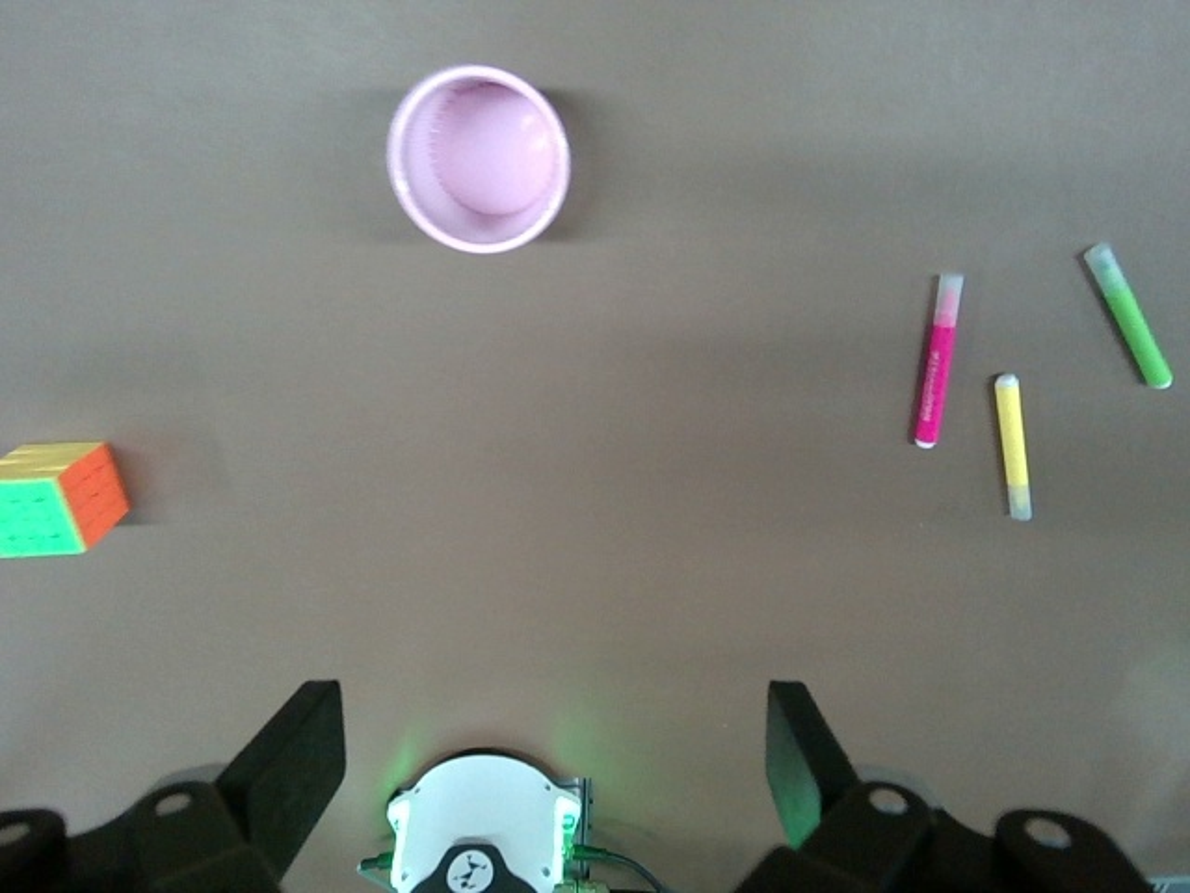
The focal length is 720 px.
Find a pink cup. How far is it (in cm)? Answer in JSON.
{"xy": [476, 140], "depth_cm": 43.6}
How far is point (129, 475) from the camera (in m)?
0.53
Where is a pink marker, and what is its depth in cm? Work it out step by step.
Location: (936, 376)
Edges: (925, 448), (951, 275)
Span in pixels = √((951 - 925)² + (448 - 275)²) = 175 px
Actual span ≈ 12.9 cm
Distance = focal length × actual span / span in pixels = 720 × 12.9 / 175 = 53.1 cm
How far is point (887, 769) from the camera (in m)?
0.72
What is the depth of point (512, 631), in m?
0.61
